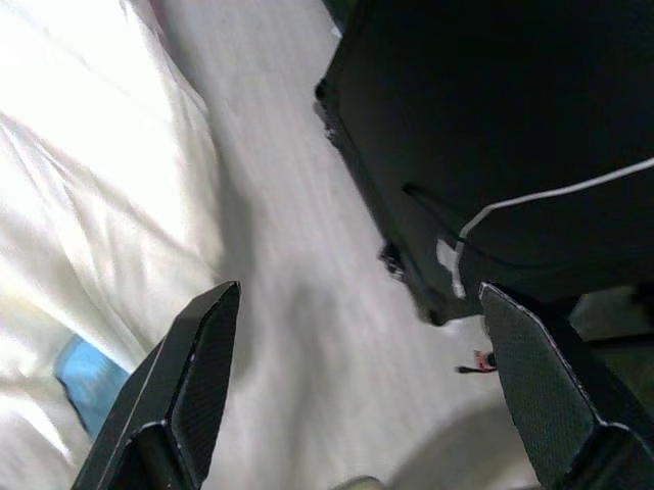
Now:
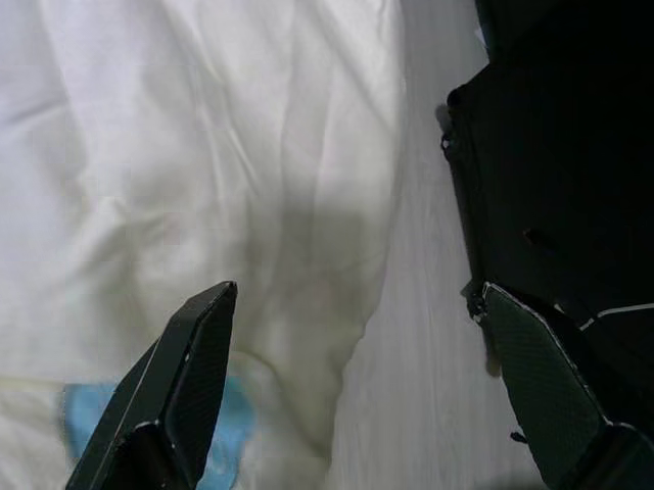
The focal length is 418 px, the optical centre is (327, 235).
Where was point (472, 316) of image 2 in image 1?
[391, 275]
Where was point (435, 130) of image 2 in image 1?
[318, 123]
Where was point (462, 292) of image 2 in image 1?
[379, 257]
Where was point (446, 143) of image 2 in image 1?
[328, 132]
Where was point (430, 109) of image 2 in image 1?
[309, 107]
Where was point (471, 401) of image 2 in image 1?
[412, 349]
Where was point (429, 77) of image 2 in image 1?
[299, 79]
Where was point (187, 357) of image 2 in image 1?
on the gripper
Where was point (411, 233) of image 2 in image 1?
[318, 218]
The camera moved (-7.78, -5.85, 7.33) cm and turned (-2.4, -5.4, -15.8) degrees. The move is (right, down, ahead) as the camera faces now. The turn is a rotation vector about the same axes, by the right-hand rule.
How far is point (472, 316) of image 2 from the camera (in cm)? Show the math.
Same point in image 1: (391, 275)
Lens distortion: small
Corrected for the turn = (391, 275) rotated by (2.4, 5.4, 15.8) degrees = (420, 280)
Shift in x = 420 − 472 = -52 px
Pixels from centre = 420 − 327 = 93 px
Depth = (focal length × move right − pixels from centre × move ahead) / shift = (418 × (-7.78) − 93 × 7.33) / (-52) = (-3252.04 − 681.69) / (-52) = -3933.73 / (-52) = 75.6 cm
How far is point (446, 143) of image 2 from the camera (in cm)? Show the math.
Same point in image 1: (328, 132)
Lens distortion: small
Corrected for the turn = (328, 132) rotated by (2.4, 5.4, 15.8) degrees = (398, 122)
Shift in x = 398 − 446 = -48 px
Pixels from centre = 398 − 327 = 71 px
Depth = (focal length × move right − pixels from centre × move ahead) / shift = (418 × (-7.78) − 71 × 7.33) / (-48) = (-3252.04 − 520.43) / (-48) = -3772.47 / (-48) = 78.6 cm
